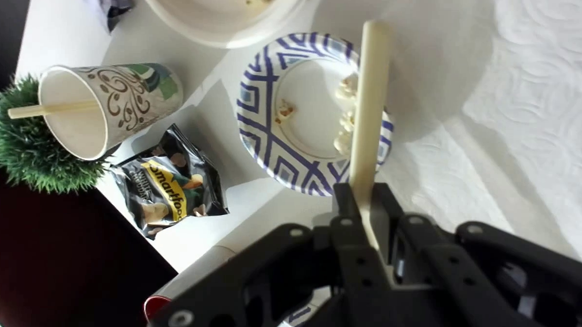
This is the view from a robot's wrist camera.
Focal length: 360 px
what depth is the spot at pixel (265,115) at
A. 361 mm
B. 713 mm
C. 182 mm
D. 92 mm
A
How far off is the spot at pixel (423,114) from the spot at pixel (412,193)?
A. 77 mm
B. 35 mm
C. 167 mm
A
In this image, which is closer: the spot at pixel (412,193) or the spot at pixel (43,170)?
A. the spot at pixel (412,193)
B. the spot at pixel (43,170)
A
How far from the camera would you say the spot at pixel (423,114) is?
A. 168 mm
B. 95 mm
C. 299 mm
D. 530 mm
C
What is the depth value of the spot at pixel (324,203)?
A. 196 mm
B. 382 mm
B
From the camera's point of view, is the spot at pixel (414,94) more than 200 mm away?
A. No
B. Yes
B
